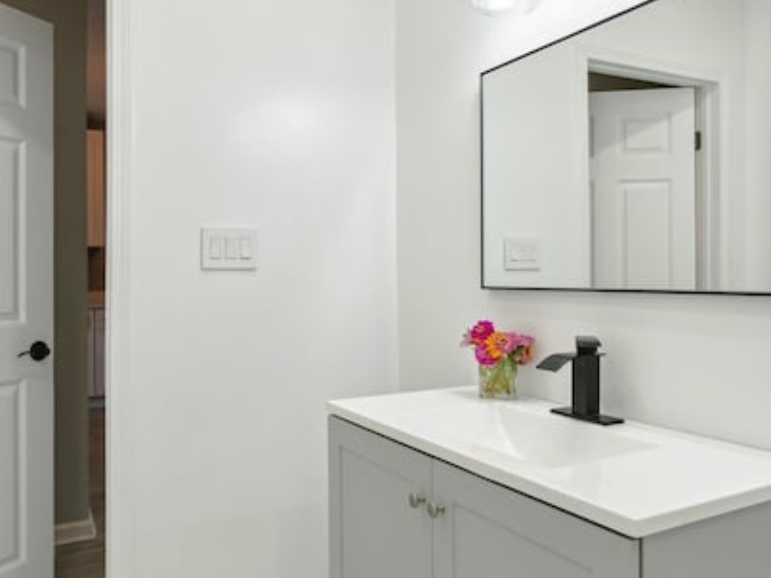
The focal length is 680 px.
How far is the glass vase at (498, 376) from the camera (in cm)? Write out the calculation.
Opposite edges: (478, 378), (517, 378)
True size ≈ 10.0 cm
Apparent size = 517 - 478 = 39 px
Depth = focal length * true size / apparent size = 680 * 10.0 / 39 = 174.4 cm
